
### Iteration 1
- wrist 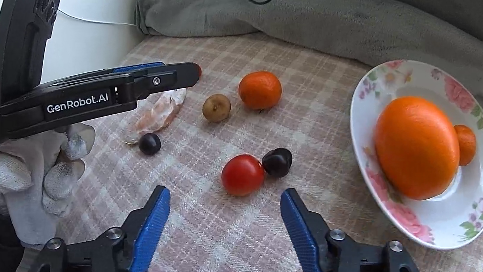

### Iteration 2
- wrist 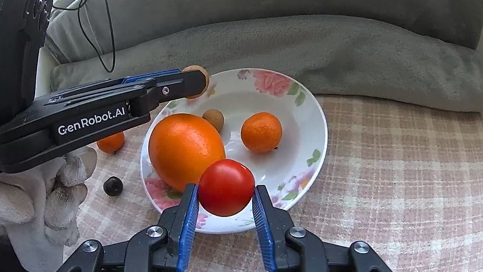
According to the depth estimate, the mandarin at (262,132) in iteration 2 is 18.2cm from the camera.
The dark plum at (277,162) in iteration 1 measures 2.5cm across.
